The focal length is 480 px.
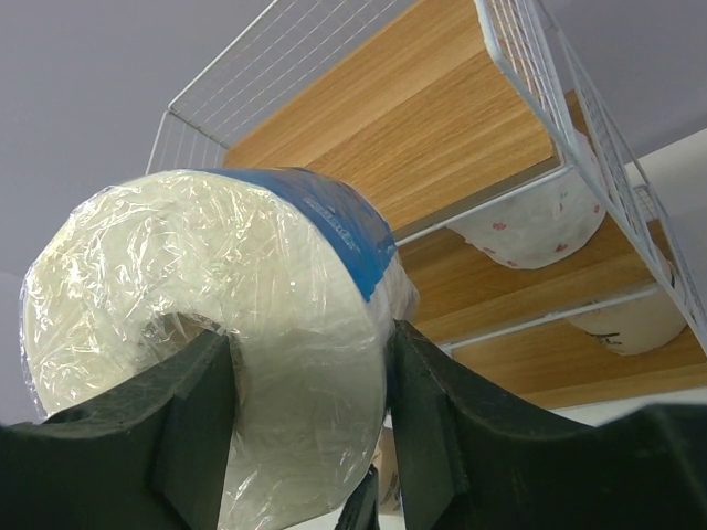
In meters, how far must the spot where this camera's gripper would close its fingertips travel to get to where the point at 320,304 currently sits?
0.034

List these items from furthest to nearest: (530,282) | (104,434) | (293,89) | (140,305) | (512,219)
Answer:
(293,89), (530,282), (512,219), (140,305), (104,434)

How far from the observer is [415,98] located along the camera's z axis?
0.989 ft

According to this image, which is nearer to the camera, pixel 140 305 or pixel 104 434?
pixel 104 434

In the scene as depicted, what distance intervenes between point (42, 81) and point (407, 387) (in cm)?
57.9

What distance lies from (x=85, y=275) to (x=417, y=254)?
1.224 feet

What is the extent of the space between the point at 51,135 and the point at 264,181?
1.901 ft

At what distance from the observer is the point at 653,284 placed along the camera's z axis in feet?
1.076

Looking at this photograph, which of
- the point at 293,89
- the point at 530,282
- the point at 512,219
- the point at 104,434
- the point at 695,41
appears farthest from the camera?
the point at 695,41

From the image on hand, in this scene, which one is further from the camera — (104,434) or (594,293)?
(594,293)

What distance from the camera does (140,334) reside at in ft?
0.400

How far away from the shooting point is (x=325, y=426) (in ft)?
0.399

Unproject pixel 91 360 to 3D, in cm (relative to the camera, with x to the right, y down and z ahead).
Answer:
(-7.2, 2.6, 12.6)

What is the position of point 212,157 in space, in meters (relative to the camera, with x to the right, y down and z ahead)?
(-0.139, -0.106, 0.464)

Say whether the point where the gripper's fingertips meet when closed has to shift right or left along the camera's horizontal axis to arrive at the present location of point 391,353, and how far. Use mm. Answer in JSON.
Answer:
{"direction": "right", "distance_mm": 23}

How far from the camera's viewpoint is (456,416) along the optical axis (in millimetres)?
75

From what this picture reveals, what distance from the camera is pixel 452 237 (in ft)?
1.474

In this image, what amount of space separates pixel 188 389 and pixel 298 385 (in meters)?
0.040

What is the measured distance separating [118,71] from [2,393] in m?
0.572

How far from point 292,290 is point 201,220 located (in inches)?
1.16

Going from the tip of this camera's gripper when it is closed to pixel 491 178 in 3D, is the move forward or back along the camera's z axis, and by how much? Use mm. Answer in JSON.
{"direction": "forward", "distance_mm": 87}

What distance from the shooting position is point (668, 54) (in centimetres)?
51.2

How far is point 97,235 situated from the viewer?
123mm

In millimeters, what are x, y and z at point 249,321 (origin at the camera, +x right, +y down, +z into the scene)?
(-26, 14, 119)

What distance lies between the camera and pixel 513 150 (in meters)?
0.233

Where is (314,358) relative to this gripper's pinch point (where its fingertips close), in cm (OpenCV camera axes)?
(0.3, 0.5, -3.1)

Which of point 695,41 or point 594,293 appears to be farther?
point 695,41
